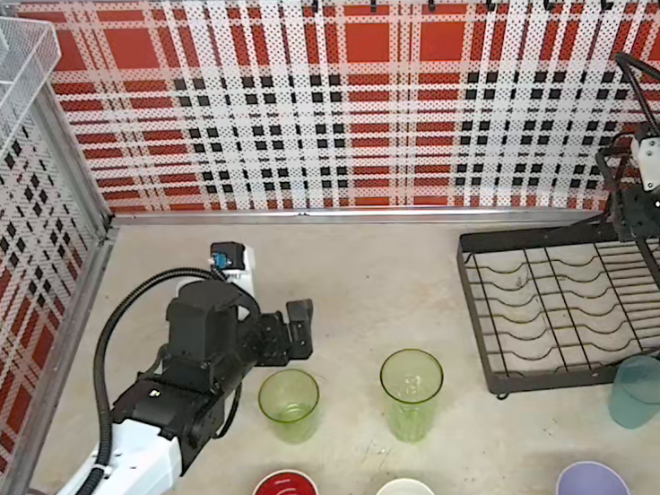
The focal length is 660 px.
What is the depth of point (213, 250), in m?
0.714
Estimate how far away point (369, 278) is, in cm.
115.0
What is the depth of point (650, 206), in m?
0.802
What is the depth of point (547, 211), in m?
1.296
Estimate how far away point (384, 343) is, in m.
1.060
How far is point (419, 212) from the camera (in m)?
1.298
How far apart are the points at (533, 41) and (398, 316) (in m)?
0.483
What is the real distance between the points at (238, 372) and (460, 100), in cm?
64.5
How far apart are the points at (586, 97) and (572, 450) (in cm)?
57.7
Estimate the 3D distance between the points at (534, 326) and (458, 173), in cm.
35.0
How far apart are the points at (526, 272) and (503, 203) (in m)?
0.202
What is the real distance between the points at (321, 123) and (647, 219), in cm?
57.7
